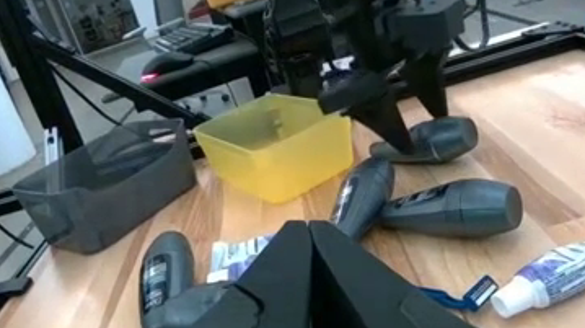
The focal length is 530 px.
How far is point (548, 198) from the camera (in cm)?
42.4
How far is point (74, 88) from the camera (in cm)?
76.9
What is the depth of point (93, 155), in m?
0.719
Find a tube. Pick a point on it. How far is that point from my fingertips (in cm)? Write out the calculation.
Where the fingertips would meet: at (308, 242), depth ≈ 10.9 cm
Tube: at (556, 278), depth ≈ 31.5 cm
Ahead = object depth - fingertip depth = 31.5 - 10.9 = 20.6 cm
Right of the fingertips ≈ 16.9 cm
Down from the fingertips ≈ 5.7 cm
Straight-line distance = sqrt(ahead^2 + right^2 + down^2) = sqrt(20.6^2 + 16.9^2 + 5.7^2) = 27.2 cm
